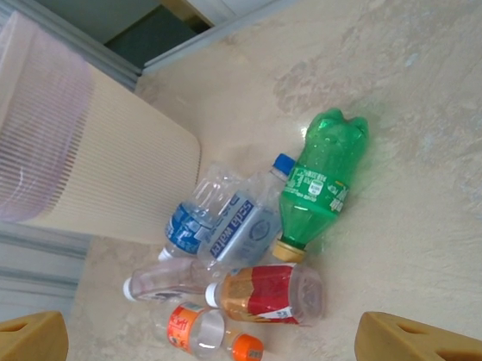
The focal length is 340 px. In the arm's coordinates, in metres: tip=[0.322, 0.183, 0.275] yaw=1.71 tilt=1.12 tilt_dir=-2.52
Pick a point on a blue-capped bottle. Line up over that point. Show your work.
Blue-capped bottle: pixel (246, 230)
Going straight down, the gripper lands at: (445, 354)
Gap right in the image ~ -0.147 m
Gap up in the image ~ 0.129 m
Image right, in the arm's axes = (cos(yaw), sin(yaw)) = (cos(1.71), sin(1.71)) = (-0.139, 0.990)
Image up, in the arm's axes = (-sin(yaw), cos(yaw)) = (-0.990, -0.139)
Move = gap right * image right + gap up * image up = -0.147 * (-0.139, 0.990) + 0.129 * (-0.990, -0.139) = (-0.107, -0.163) m
Target = tip + move = (0.322, 0.183) + (-0.107, -0.163) = (0.215, 0.020) m
Distance to move = sqrt((-0.107)**2 + (-0.163)**2) = 0.195 m
Lined up before the move (within 0.02 m)? 0.195 >= 0.02, so no
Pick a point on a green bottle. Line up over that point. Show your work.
Green bottle: pixel (320, 178)
Going straight down, the gripper lands at: (445, 354)
Gap right in the image ~ -0.051 m
Gap up in the image ~ 0.154 m
Image right, in the arm's axes = (cos(yaw), sin(yaw)) = (cos(1.71), sin(1.71)) = (-0.139, 0.990)
Image up, in the arm's axes = (-sin(yaw), cos(yaw)) = (-0.990, -0.139)
Move = gap right * image right + gap up * image up = -0.051 * (-0.139, 0.990) + 0.154 * (-0.990, -0.139) = (-0.145, -0.072) m
Target = tip + move = (0.322, 0.183) + (-0.145, -0.072) = (0.177, 0.111) m
Distance to move = sqrt((-0.145)**2 + (-0.072)**2) = 0.162 m
Lined up before the move (within 0.02 m)? 0.162 >= 0.02, so no
